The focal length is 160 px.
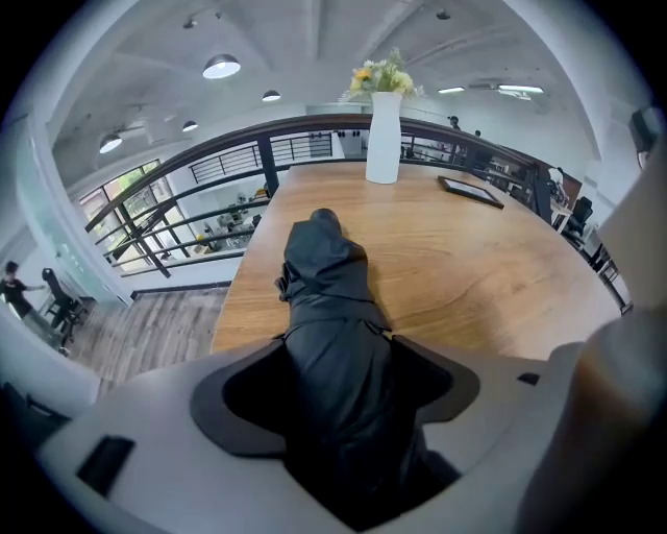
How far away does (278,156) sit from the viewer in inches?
203.68

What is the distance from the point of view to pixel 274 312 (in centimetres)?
14.1

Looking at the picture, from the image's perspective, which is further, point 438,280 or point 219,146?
point 219,146

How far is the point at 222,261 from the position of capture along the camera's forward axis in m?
1.156

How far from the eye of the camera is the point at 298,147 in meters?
5.124

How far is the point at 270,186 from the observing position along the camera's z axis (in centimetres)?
78.5

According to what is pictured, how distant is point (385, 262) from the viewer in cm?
18.5

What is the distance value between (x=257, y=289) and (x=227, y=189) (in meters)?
7.104

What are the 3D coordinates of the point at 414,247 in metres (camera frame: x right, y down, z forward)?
(0.112, -0.023, 0.204)

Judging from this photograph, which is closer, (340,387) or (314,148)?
(340,387)

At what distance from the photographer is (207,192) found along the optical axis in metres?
4.796

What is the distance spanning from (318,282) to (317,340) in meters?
0.045

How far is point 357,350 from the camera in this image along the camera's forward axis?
0.086 metres

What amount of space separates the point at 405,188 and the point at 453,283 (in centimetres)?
33.3

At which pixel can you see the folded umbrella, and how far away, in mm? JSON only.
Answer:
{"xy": [327, 314], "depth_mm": 101}

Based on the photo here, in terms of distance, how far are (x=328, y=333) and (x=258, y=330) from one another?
0.245ft

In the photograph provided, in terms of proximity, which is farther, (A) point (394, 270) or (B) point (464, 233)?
(B) point (464, 233)

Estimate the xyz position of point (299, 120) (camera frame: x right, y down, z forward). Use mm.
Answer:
(-162, -690, 589)
